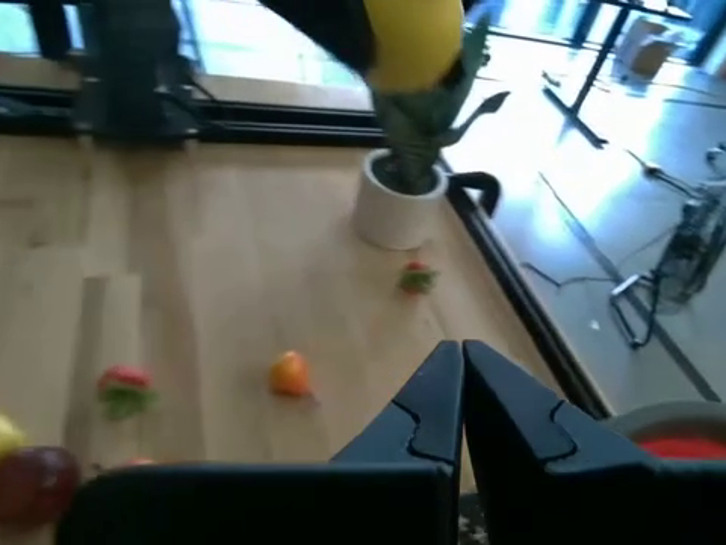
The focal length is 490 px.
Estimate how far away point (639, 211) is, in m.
2.569
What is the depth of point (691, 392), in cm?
173.1
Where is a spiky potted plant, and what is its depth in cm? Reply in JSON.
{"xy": [403, 188], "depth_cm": 52.4}
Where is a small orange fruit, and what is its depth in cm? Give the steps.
Position in the image: (288, 371)
Endpoints: (290, 351), (290, 395)
Span in the image = 395 − 351 = 44 px
Actual span ≈ 3.5 cm
Depth = focal length × actual span ÷ span in the image = 490 × 3.5 ÷ 44 = 39.0 cm
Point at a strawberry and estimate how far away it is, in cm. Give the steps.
Position in the image: (124, 388)
Endpoints: (116, 367), (135, 413)
Span in the image = √((135 − 116)² + (413 − 367)²) = 50 px
Actual span ≈ 3.5 cm
Depth = focal length × actual span ÷ span in the image = 490 × 3.5 ÷ 50 = 34.3 cm
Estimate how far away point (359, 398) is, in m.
0.409
